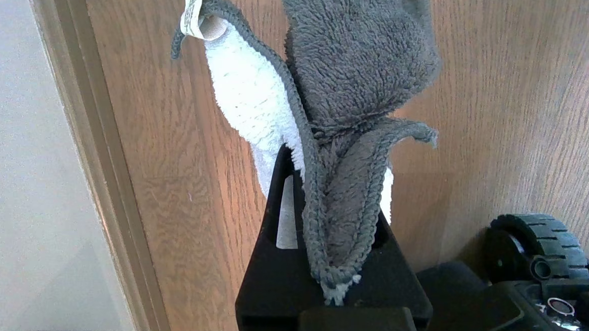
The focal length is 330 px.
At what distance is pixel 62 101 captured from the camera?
0.376m

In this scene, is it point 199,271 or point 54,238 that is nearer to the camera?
point 54,238

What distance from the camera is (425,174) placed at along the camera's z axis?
50.7cm

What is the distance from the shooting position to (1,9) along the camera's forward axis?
0.298 metres

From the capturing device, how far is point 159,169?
497mm

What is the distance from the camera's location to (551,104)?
46.2 cm

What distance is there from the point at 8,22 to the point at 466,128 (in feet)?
1.821

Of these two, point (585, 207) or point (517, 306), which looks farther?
point (585, 207)

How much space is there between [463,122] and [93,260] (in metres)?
0.552

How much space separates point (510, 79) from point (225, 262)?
0.521 meters

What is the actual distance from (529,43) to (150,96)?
0.510 m

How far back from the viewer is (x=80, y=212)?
41.0 cm

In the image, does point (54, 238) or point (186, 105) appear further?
point (186, 105)

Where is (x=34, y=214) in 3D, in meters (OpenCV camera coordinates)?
(-0.275, 0.051, 0.337)

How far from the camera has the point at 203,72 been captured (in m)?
0.439

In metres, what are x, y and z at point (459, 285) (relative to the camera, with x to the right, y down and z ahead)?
(0.225, 0.164, 0.450)

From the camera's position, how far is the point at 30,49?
33.1cm
